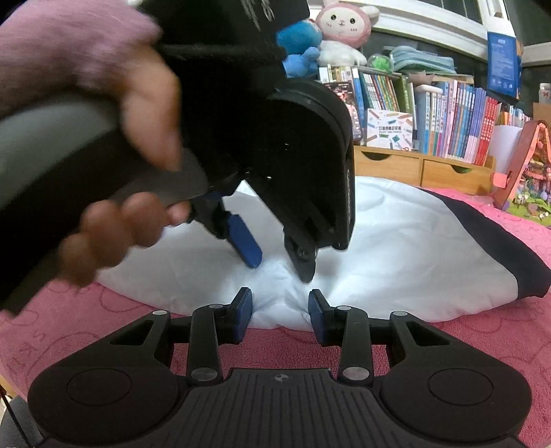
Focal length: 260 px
**Question:** Do you think point [343, 33] or point [382, 271] is closer to the camera?
**Answer:** point [382, 271]

**Question:** Is it point [443, 191] or point [206, 209] that's closer to the camera?
**Answer:** point [206, 209]

**Question:** Tell me: point [310, 245] or point [426, 49], which is nearer the camera?
**Answer:** point [310, 245]

**Question:** distance from camera to point [221, 396]?
**Answer:** 4.8 cm

